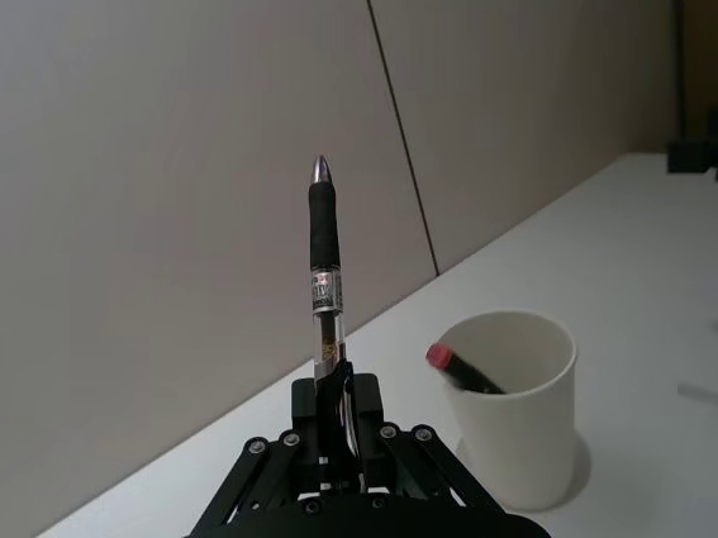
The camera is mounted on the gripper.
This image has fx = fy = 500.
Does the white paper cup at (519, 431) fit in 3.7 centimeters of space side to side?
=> No
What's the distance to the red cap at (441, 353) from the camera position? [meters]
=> 0.267 meters
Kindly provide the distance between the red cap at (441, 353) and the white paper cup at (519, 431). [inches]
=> 2.9 inches
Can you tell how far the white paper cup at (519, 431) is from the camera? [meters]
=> 0.285 meters
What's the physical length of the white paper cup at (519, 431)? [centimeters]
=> 12.8 centimeters
